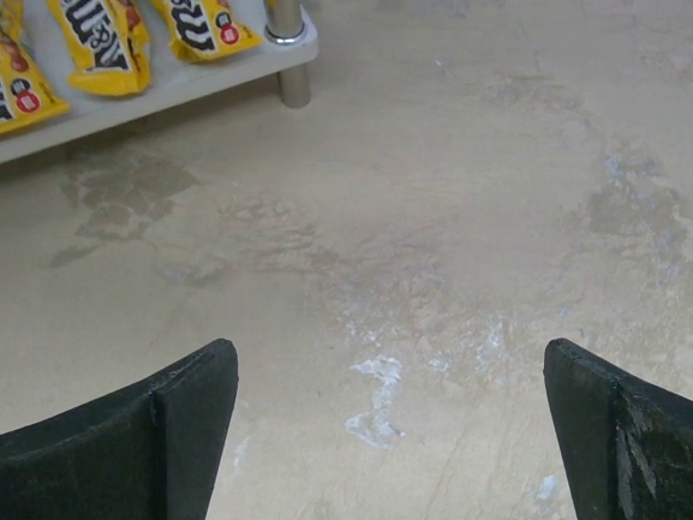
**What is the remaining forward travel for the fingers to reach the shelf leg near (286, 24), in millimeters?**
287 millimeters.

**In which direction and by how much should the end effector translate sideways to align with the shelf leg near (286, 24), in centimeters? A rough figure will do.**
Left 7 centimeters.

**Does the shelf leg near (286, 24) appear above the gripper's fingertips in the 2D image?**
Yes.

